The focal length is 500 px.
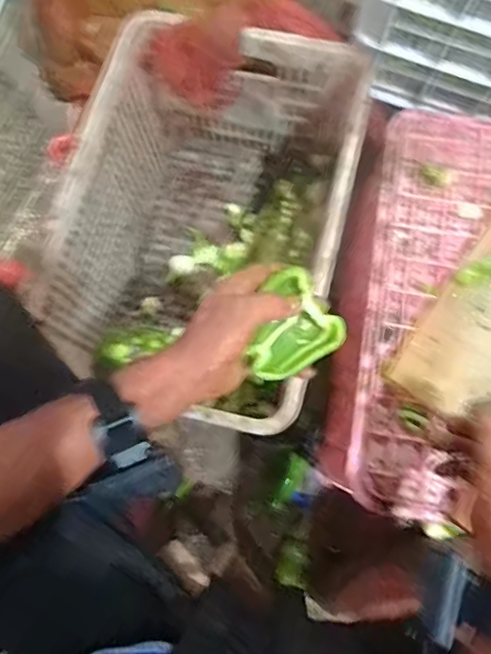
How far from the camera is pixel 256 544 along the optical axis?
2.594ft

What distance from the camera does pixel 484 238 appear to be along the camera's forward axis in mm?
622

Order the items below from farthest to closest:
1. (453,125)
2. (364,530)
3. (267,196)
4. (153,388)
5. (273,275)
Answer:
1. (267,196)
2. (364,530)
3. (453,125)
4. (273,275)
5. (153,388)

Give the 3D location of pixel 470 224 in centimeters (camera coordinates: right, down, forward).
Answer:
(28.4, -13.0, 63.0)

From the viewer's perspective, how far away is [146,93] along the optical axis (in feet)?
2.553

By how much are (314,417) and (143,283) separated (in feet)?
1.217

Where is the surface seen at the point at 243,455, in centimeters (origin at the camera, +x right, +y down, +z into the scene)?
(-0.3, 21.4, 82.8)

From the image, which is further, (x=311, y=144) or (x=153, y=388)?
(x=311, y=144)

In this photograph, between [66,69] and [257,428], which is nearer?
[257,428]

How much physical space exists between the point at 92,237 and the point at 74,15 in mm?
490

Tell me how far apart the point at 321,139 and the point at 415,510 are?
1.888ft

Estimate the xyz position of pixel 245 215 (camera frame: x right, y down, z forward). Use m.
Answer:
(0.000, -0.199, 0.880)

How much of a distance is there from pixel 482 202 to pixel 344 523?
0.505m

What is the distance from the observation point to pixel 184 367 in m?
0.375

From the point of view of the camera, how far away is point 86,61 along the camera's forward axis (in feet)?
3.131

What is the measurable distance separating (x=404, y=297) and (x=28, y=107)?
672mm

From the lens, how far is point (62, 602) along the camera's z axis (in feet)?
1.271

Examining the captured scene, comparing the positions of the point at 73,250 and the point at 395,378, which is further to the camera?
the point at 73,250

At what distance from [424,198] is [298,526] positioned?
0.525 m

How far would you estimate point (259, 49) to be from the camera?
2.244ft

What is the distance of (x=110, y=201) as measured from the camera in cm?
76.9

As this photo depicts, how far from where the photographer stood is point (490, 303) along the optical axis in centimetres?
60.0

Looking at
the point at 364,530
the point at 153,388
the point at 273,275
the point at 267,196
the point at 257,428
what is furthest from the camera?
the point at 267,196
